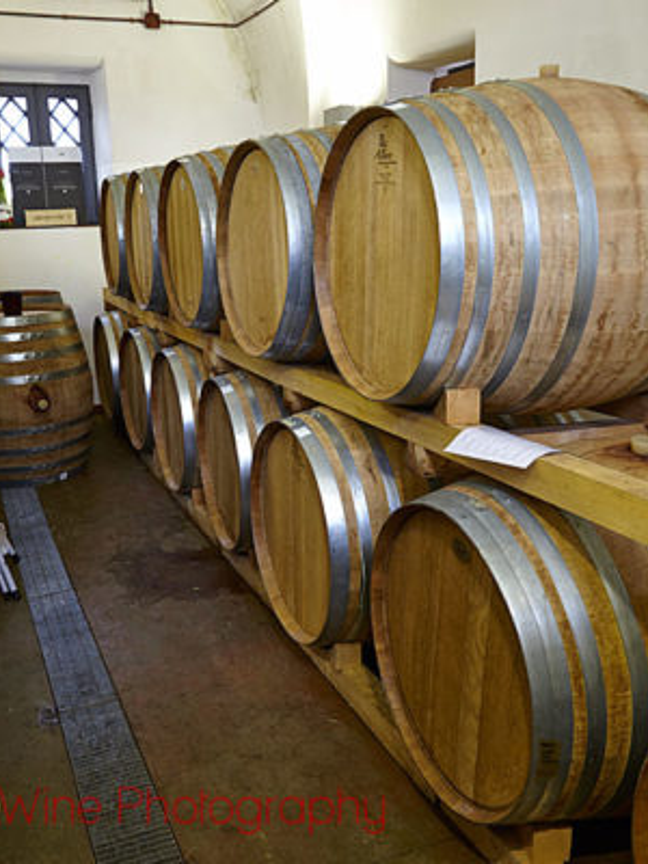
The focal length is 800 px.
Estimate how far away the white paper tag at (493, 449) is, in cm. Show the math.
Endpoints: (457, 433), (553, 453)
Physical size ≈ 22.3 cm
Size in the image = √((553 − 457)² + (453 − 433)²) = 98 px
Distance = focal length × physical size ÷ size in the image = 800 × 22.3 ÷ 98 = 182.0 cm
